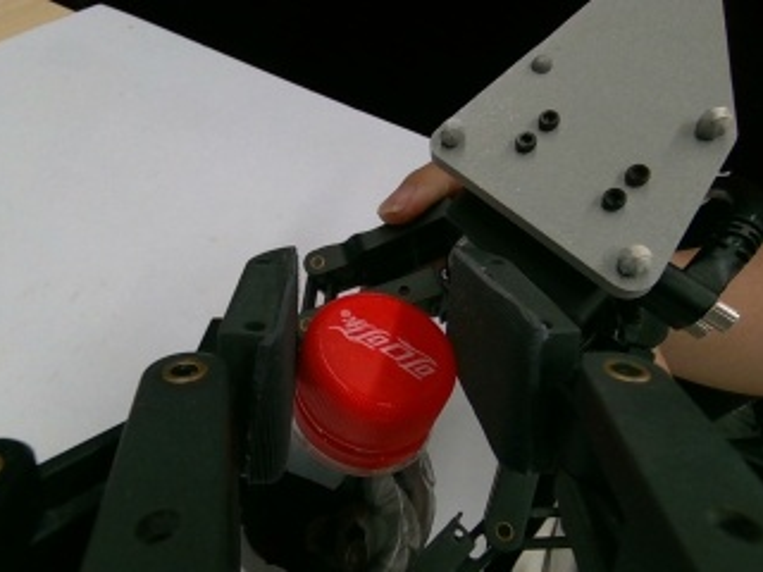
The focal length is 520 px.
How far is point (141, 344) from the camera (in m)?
0.303
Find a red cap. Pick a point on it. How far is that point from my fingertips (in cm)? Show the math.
Where the fingertips would meet: pixel (382, 320), depth ≈ 11.4 cm
Red cap: pixel (375, 375), depth ≈ 10.2 cm
Forward = object depth − fingertip depth = 10.2 − 11.4 = -1.2 cm
Right of the fingertips ≈ -0.2 cm
Down from the fingertips ≈ 1.0 cm
Straight-line distance = √(forward² + right² + down²) = √((-1.2)² + (-0.2)² + 1.0²) = 1.6 cm
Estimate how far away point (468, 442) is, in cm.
31.7
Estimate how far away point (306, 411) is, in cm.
10.7
